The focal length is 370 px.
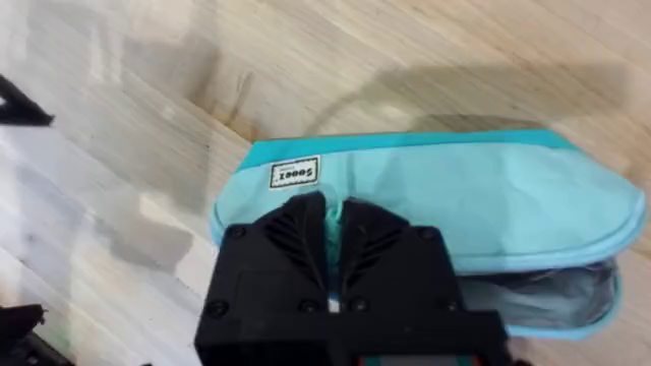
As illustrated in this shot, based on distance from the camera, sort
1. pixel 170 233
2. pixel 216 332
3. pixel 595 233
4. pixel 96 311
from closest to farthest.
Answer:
1. pixel 216 332
2. pixel 595 233
3. pixel 170 233
4. pixel 96 311

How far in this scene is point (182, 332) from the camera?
329 mm

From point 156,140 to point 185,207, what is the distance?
5.9 cm

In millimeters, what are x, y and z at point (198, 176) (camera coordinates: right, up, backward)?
(-105, 1, -299)

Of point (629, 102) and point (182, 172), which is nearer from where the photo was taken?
point (629, 102)

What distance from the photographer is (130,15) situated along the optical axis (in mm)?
288

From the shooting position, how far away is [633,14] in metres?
0.222

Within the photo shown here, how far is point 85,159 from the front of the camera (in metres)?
0.318

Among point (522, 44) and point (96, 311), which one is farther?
point (96, 311)

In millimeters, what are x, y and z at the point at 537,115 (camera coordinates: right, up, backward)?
(135, 41, -242)

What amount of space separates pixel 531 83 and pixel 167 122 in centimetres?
26.6

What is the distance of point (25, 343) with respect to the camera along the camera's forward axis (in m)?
0.357

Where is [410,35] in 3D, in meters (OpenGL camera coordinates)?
(0.054, 0.096, -0.249)

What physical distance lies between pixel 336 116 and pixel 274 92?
0.050m

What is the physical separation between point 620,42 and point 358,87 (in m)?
0.162

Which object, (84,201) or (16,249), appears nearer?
(84,201)

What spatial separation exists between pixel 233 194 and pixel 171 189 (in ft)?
0.377

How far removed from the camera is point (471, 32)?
24.1 cm

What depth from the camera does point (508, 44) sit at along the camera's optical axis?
0.781 ft

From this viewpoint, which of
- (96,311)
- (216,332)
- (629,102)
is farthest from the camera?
(96,311)

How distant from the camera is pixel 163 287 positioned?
32.5 cm

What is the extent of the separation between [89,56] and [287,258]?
26.9cm

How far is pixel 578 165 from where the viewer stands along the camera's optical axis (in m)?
0.197
